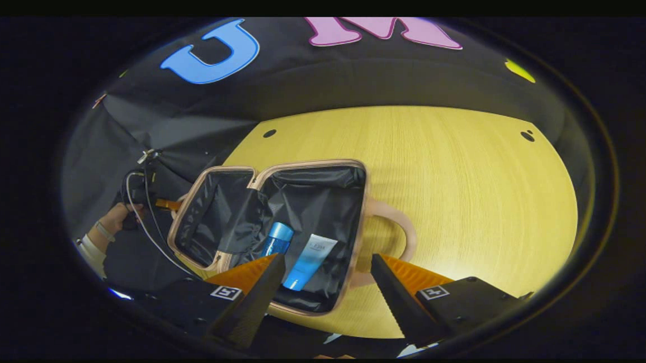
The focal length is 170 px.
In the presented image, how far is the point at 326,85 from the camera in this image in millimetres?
456

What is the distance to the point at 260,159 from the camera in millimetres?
553

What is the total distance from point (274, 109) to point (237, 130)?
0.205 meters

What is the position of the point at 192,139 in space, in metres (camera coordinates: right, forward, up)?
(-0.566, 0.538, 0.238)

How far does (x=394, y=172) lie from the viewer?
35.3 centimetres

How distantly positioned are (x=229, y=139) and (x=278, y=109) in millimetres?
278

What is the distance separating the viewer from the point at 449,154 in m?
0.325

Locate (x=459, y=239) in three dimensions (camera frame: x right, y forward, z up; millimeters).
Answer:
(254, 210, -110)

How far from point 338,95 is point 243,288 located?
0.596 m

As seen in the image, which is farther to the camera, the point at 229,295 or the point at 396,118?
the point at 396,118

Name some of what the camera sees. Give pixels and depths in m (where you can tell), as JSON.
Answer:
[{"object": "bench", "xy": [467, 199]}, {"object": "blue bottle", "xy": [274, 238], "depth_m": 0.287}]

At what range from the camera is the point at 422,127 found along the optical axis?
0.400 metres

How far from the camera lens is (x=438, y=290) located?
5.4 cm

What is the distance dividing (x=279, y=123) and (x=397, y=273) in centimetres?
69.8

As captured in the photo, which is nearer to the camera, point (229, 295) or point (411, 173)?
point (229, 295)

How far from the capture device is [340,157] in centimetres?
42.5

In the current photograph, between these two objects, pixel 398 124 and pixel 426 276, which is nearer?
pixel 426 276

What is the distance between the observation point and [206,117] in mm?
520
